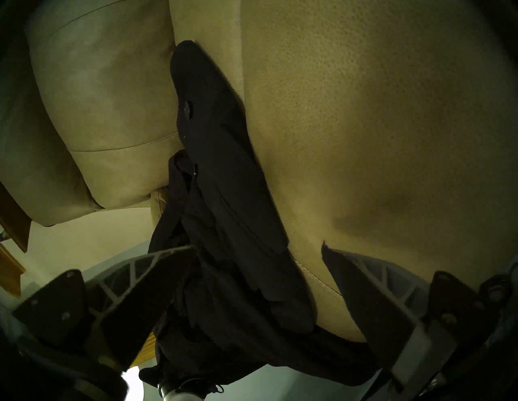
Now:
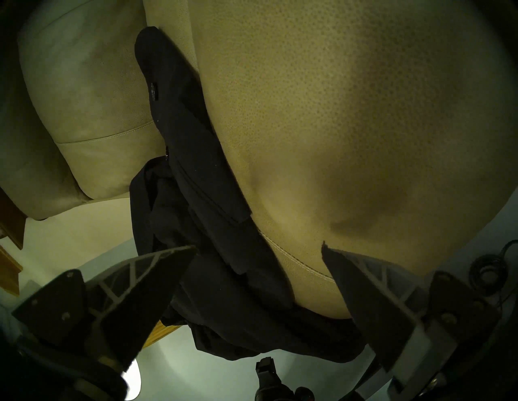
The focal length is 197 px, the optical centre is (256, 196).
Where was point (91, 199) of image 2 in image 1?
[103, 208]
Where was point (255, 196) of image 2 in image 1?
[300, 229]
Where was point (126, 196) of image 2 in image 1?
[141, 205]
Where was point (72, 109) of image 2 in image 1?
[90, 118]
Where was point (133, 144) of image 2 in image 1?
[152, 157]
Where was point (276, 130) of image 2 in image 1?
[345, 178]
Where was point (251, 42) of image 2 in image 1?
[336, 92]
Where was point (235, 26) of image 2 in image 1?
[316, 70]
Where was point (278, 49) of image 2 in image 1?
[369, 107]
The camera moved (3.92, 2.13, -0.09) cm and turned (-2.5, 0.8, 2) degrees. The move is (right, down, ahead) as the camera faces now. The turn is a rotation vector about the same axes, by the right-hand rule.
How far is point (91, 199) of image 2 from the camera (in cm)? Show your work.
Same point in image 1: (103, 208)
Lens distortion: too large to triangulate
Estimated depth ≈ 59.1 cm
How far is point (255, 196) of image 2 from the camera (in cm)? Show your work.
Same point in image 1: (300, 229)
Lens distortion: small
Without the rotation = (300, 229) rotated by (2.5, -0.8, -2) degrees = (298, 219)
Shift in x = 298 - 255 = 43 px
Pixels from centre = 298 - 256 = 42 px
Depth = (focal length × move right - pixels from centre × move ahead) / shift = (197 × 3.92 - 42 × (-0.09)) / 43 = (772.24 - (-3.78)) / 43 = 776.02 / 43 = 18.0 cm
